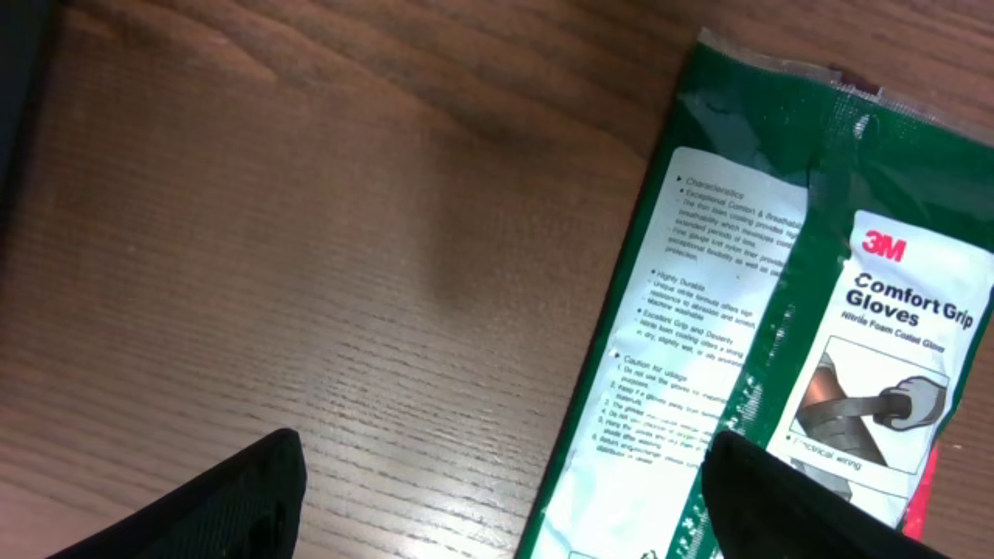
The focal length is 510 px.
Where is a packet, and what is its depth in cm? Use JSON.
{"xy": [805, 261], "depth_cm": 17.8}
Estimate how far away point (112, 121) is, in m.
0.187
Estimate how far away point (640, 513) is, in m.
0.192
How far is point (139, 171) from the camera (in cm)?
18.8
